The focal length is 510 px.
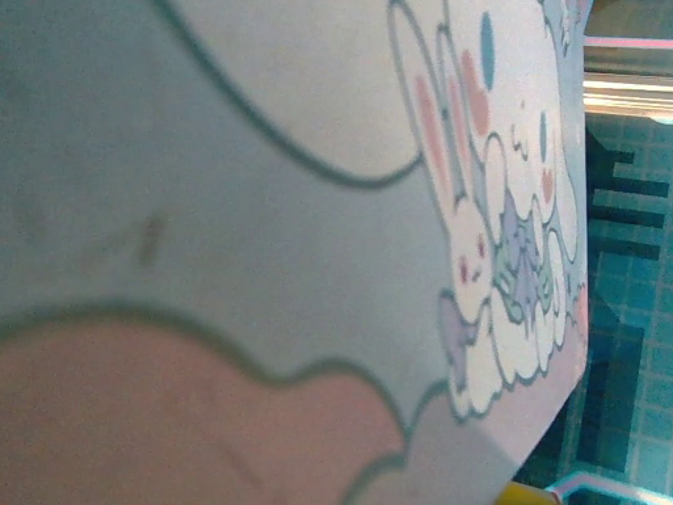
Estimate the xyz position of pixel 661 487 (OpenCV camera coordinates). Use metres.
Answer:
(0.368, 0.266, 0.586)

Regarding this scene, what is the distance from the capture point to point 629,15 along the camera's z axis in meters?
0.604

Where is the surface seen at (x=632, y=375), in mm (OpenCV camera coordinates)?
(357, 149, 626)

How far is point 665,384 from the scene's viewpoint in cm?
61.5

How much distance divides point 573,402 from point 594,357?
61 mm

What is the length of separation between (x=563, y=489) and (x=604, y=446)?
7.0 centimetres

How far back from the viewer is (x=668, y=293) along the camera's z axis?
64.3cm

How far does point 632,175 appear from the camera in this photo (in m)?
0.693

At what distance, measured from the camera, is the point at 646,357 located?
62.8cm

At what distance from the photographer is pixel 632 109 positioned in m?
0.698

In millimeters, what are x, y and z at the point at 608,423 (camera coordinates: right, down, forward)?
(323, 204, 616)

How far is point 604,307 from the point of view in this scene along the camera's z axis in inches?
25.80

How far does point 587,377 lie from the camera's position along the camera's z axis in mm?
637

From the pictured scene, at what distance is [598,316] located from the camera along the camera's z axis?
65.3 centimetres

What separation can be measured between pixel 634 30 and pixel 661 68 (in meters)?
0.076
